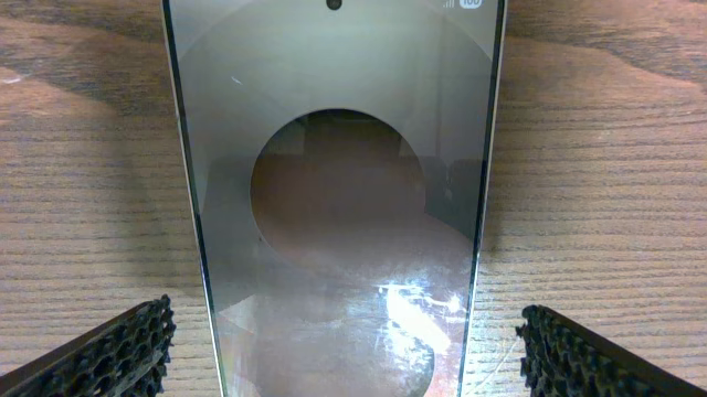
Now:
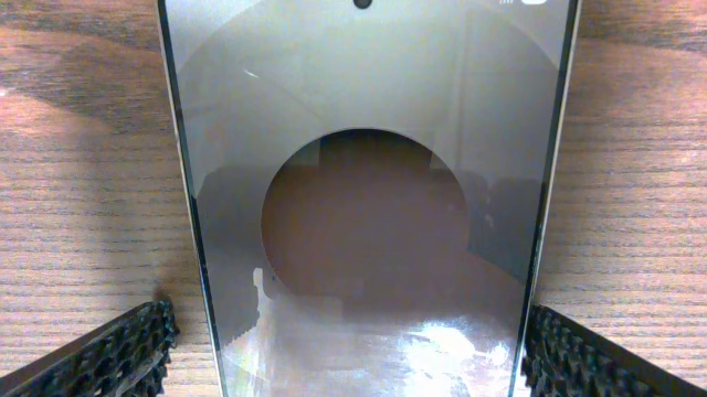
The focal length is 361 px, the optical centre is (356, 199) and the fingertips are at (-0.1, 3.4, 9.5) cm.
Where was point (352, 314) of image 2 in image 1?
[329, 270]
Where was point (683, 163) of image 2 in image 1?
[599, 141]
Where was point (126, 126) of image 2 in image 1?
[130, 108]
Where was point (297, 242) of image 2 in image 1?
[281, 207]
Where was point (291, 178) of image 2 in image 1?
[275, 152]
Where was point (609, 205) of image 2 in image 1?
[543, 176]
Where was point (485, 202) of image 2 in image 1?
[439, 175]
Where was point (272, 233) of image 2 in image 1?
[261, 201]
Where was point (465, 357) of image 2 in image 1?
[426, 307]
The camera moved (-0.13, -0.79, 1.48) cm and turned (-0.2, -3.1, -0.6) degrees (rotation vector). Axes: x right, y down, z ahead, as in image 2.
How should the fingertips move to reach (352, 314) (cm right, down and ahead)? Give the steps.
In image 1: (329, 270)
Lens distortion: small
With the camera's turn undone = (329, 270) rotated by (0.2, 3.1, 0.6) degrees = (348, 268)
Shift in y = 268 - 314 = -46 px
Pixels from centre = 268 - 199 = 69 px
Depth = (focal length * move down - pixels from centre * move ahead) / shift = (361 * (-0.79) - 69 * 1.48) / (-46) = (-285.19 - 102.12) / (-46) = -387.31 / (-46) = 8.4 cm
Right of the camera = (x - centre x) * depth / focal length = (352 - 356) * 8.4 / 361 = -0.1 cm
Down from the camera = (y - centre y) * depth / focal length = (314 - 199) * 8.4 / 361 = 2.7 cm
From the fingertips = (right, down, depth) - fingertips = (-0.1, 2.7, 8.4) - (-0.1, 3.4, 9.5) = (0.0, -0.7, -1.1) cm
Is that point where the fingertips would close? maybe
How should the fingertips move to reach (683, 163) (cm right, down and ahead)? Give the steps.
In image 1: (599, 141)
Lens distortion: small
With the camera's turn undone = (599, 141) rotated by (0.2, 3.1, 0.6) degrees = (629, 140)
Shift in x = 629 - 683 = -54 px
Pixels from centre = 629 - 356 = 273 px
Depth = (focal length * move right - pixels from centre * move ahead) / shift = (361 * (-0.13) - 273 * 1.48) / (-54) = (-46.93 - 404.04) / (-54) = -450.97 / (-54) = 8.4 cm
Right of the camera = (x - centre x) * depth / focal length = (683 - 356) * 8.4 / 361 = 7.6 cm
Down from the camera = (y - centre y) * depth / focal length = (163 - 199) * 8.4 / 361 = -0.8 cm
From the fingertips = (right, down, depth) - fingertips = (7.6, -0.8, 8.4) - (-0.1, 3.4, 9.5) = (7.7, -4.2, -1.1) cm
Is that point where the fingertips would close? no
